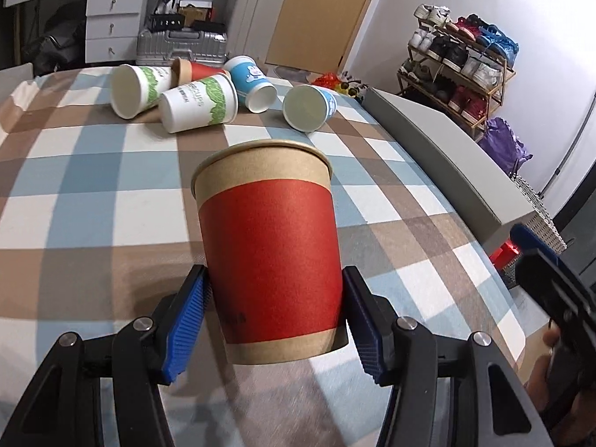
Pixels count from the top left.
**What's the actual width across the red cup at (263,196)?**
2.1 in.

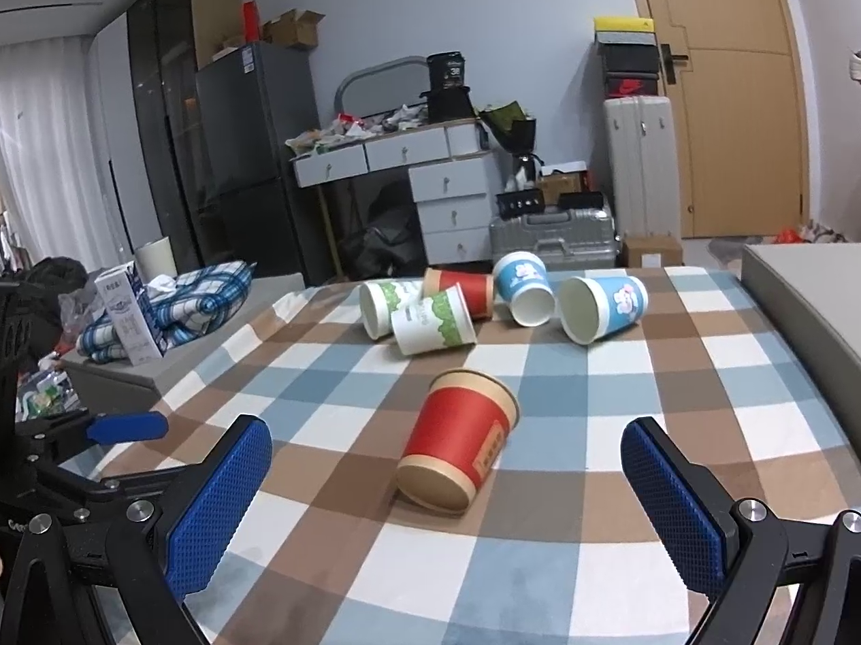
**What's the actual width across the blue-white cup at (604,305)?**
2.3 in.

